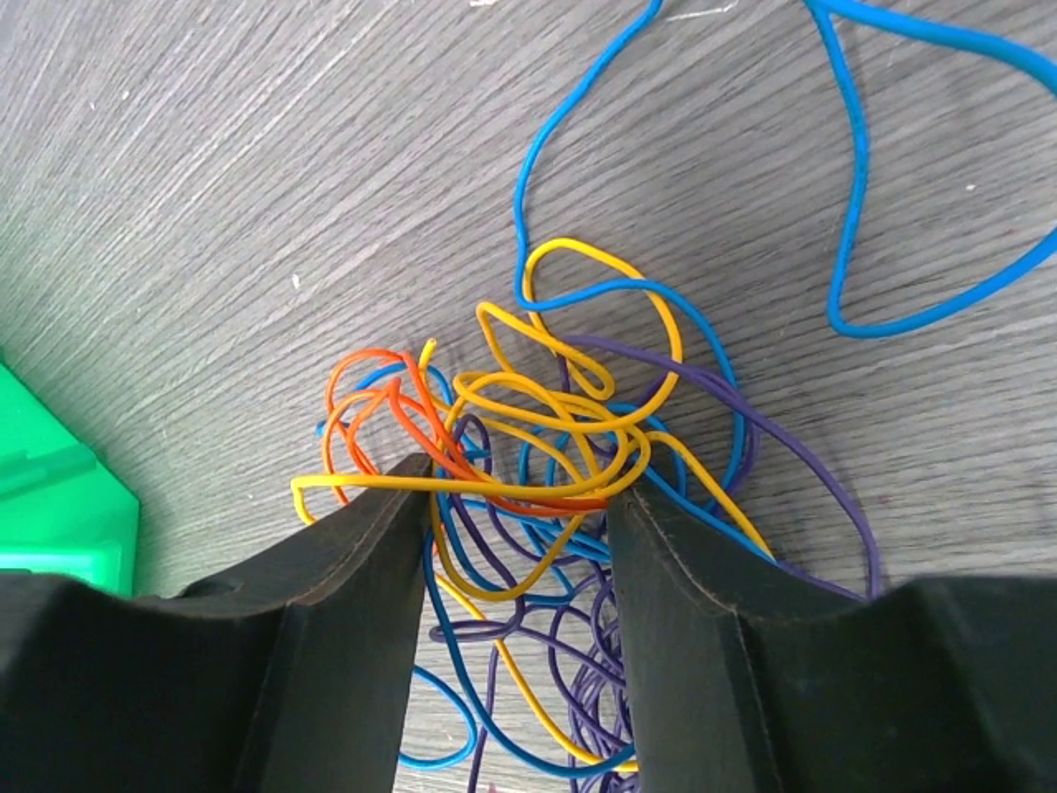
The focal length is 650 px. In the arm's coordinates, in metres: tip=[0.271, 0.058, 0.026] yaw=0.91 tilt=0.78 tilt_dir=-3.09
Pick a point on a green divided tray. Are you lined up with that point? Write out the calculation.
Green divided tray: pixel (68, 512)
Spot straight below the gripper: (542, 459)
Offset right in the image ~ -0.209 m
Offset up in the image ~ -0.064 m
Image right, in the arm's axes = (cos(yaw), sin(yaw)) = (cos(0.91), sin(0.91)) = (0.614, 0.790)
Image up, in the arm's axes = (-sin(yaw), cos(yaw)) = (-0.790, 0.614)
Move = offset right * image right + offset up * image up = -0.209 * (0.614, 0.790) + (-0.064) * (-0.790, 0.614) = (-0.078, -0.204) m
New position = tip + move = (0.271, 0.058) + (-0.078, -0.204) = (0.193, -0.146) m
Length of the move = sqrt((-0.078)**2 + (-0.204)**2) = 0.218 m
Lined up (within 0.02 m)? 0.218 >= 0.02, so no
